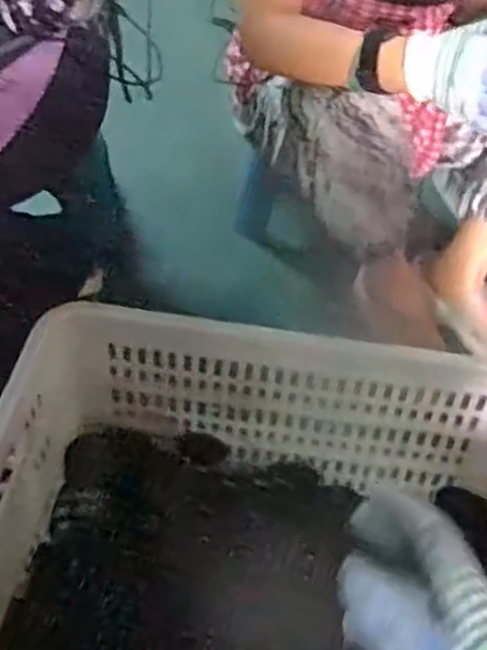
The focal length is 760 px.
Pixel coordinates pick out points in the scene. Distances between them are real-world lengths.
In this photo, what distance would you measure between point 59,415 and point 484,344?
620 millimetres

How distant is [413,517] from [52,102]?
2.753 ft

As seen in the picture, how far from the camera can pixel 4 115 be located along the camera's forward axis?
0.897 m

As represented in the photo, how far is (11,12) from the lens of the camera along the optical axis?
0.795 m

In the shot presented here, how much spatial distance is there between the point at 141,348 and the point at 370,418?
259 millimetres

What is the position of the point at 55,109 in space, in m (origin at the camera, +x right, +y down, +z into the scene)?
(-0.264, -0.305, 1.049)

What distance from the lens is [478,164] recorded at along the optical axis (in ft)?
3.484

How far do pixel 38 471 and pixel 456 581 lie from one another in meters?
0.544

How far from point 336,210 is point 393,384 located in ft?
0.688

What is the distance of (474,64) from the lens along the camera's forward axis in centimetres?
65.2

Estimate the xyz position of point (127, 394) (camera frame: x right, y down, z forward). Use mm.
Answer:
(-128, 70, 875)

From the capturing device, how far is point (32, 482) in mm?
813

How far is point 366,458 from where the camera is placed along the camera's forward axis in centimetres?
90.3

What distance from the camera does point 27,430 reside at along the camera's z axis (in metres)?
0.774

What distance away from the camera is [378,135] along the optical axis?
0.779 meters

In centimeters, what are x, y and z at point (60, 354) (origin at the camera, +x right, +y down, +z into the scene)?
(-18.3, 2.4, 79.1)

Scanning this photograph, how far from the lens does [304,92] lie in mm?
819
